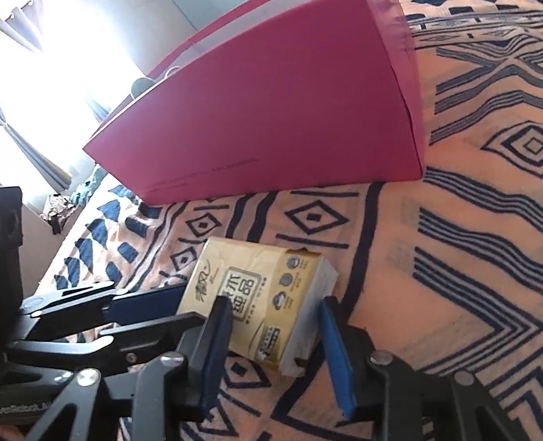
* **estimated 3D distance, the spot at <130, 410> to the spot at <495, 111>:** 233 mm
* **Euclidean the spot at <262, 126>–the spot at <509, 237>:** 137 mm
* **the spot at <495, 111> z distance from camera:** 132 mm
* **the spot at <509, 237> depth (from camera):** 96 mm
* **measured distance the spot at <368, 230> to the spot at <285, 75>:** 87 mm
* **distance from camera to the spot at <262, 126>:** 150 mm
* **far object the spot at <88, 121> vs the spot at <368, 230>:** the spot at <88, 121>
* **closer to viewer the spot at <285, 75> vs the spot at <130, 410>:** the spot at <130, 410>
